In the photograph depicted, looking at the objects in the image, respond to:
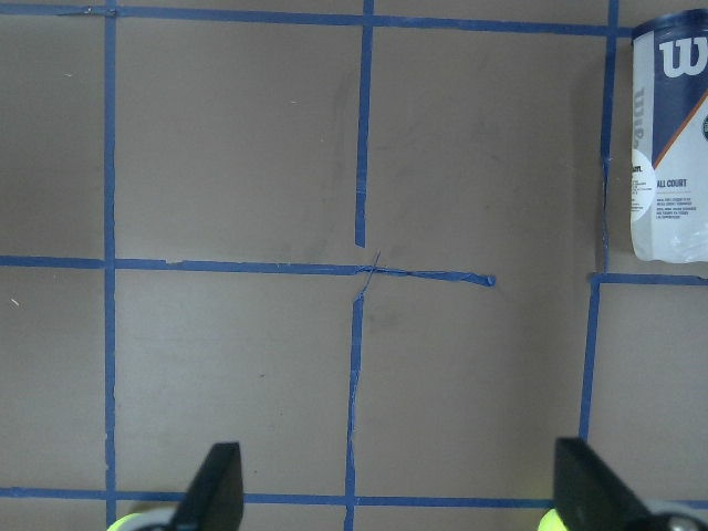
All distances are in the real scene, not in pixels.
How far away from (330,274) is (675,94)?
34.3 centimetres

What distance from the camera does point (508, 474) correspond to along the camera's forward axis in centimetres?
53.3

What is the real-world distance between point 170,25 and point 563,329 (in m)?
0.48

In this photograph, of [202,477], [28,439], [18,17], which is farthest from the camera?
[28,439]

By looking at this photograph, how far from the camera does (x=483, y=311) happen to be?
1.695 feet

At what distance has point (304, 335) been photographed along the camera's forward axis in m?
0.51

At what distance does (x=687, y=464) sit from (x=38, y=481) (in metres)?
0.67

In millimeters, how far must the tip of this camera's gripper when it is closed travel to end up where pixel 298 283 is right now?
358

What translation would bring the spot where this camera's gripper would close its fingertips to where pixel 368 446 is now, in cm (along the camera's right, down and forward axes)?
(0.2, 12.6, 36.5)

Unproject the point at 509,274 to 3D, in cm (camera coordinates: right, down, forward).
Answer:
(15.4, 0.8, 51.4)

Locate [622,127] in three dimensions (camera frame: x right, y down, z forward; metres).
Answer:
(0.263, -0.138, 0.504)

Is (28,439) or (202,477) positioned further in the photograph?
(28,439)

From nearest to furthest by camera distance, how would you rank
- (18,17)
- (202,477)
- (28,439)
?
(202,477) < (18,17) < (28,439)

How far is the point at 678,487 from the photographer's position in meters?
0.54

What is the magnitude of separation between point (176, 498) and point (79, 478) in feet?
0.33

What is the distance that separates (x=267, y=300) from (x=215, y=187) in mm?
121

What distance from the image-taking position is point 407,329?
516 millimetres

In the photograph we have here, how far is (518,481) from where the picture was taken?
534 mm

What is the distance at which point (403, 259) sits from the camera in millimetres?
510

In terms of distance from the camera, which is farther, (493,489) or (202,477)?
(493,489)

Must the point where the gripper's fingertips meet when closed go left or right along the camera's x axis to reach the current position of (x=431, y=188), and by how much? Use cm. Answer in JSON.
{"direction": "right", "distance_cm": 6.3}

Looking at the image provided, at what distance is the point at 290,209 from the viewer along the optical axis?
0.50 metres

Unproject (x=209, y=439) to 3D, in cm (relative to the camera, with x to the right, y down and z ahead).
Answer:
(-14.8, 17.5, 52.1)

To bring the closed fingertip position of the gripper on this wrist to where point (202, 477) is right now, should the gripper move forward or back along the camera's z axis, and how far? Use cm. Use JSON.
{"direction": "back", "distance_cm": 3.6}

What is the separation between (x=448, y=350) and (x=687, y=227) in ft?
0.79

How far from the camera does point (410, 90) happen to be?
49.5 centimetres
